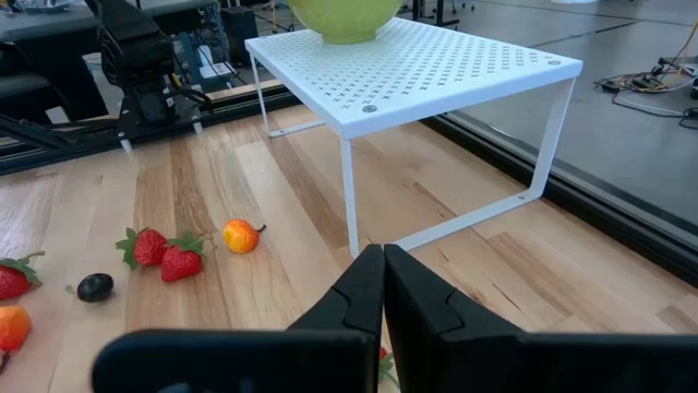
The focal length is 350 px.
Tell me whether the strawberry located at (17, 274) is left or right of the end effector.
left
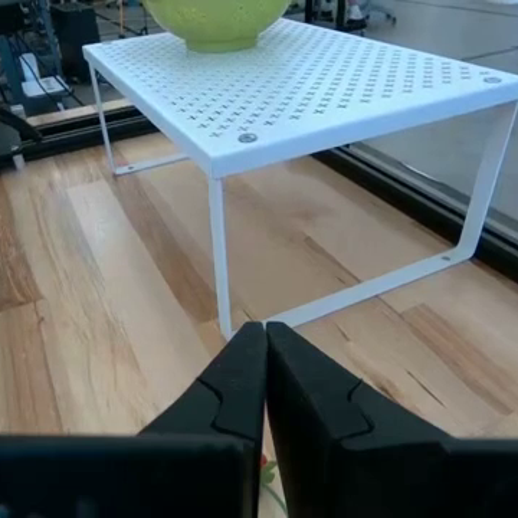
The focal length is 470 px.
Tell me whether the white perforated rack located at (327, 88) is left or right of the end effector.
right
